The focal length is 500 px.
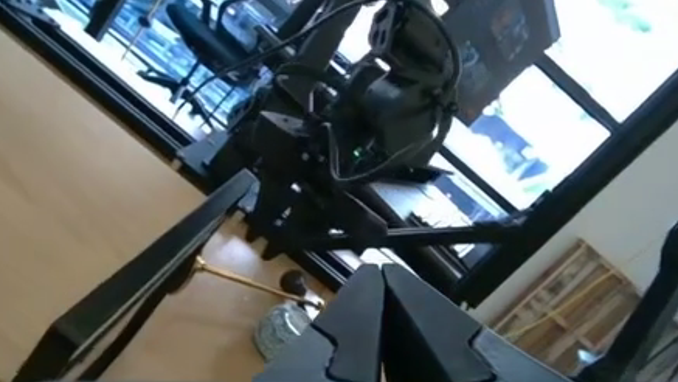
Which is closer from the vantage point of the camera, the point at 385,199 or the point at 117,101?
the point at 117,101

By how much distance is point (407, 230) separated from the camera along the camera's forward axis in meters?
0.682

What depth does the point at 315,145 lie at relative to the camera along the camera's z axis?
1.574ft

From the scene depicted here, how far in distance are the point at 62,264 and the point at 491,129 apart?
11.285 feet

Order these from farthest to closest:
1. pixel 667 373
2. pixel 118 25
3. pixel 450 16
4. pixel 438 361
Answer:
pixel 667 373, pixel 118 25, pixel 450 16, pixel 438 361

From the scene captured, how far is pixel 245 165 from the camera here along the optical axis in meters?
0.679

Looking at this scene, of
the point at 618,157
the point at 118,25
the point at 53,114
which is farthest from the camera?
the point at 118,25

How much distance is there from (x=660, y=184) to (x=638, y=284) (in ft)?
2.016

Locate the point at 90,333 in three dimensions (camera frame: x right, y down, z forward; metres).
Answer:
(-0.076, 0.044, 0.151)

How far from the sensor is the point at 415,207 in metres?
1.132

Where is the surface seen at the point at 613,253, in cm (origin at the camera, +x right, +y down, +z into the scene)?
(169.2, 38.8, 310.6)

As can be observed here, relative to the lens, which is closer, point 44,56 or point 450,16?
point 44,56

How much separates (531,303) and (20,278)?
3.624 metres

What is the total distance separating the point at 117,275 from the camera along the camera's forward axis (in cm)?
17.8

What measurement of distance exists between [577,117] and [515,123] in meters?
0.397

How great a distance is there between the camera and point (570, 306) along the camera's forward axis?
3375mm

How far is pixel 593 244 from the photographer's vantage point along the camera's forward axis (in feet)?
10.396

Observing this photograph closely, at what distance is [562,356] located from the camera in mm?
3434

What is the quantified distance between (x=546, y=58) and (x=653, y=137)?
2.915 metres

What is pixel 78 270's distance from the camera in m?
0.212

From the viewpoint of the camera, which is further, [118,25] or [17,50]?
[118,25]

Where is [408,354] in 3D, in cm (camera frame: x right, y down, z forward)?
(1.1, 2.6, 7.8)

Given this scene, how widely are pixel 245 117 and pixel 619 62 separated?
325.0 cm
